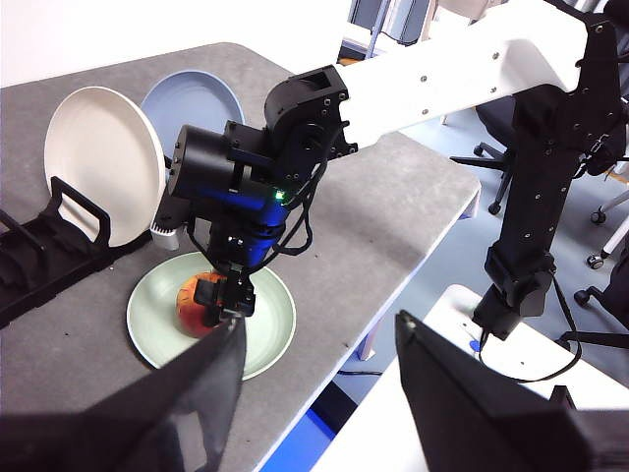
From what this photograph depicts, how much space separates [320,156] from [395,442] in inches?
13.54

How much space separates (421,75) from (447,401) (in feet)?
1.017

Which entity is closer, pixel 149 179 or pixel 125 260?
pixel 149 179

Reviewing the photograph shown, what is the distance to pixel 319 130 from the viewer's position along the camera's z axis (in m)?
0.348

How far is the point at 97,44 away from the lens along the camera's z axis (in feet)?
3.050

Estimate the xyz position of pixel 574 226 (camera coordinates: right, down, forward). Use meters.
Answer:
(1.388, -0.055, 2.465)

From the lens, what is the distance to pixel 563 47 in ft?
1.170

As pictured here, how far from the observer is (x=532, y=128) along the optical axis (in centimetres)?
43.5

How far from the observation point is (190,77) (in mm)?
676

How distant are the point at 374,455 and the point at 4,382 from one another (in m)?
0.396

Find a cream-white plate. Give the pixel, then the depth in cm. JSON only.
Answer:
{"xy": [103, 157], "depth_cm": 59.4}

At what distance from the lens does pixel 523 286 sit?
1.846 ft

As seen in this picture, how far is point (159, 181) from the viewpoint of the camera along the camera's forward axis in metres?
0.539

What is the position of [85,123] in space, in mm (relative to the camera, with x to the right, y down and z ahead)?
(-308, -148, 587)

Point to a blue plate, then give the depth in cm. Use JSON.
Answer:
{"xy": [193, 97], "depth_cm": 68.7}

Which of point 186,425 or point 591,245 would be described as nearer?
point 186,425

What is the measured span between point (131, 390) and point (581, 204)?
303.4cm

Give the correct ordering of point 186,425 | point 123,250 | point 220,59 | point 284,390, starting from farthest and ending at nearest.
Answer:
point 220,59 > point 123,250 > point 284,390 > point 186,425

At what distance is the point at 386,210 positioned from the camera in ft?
2.716
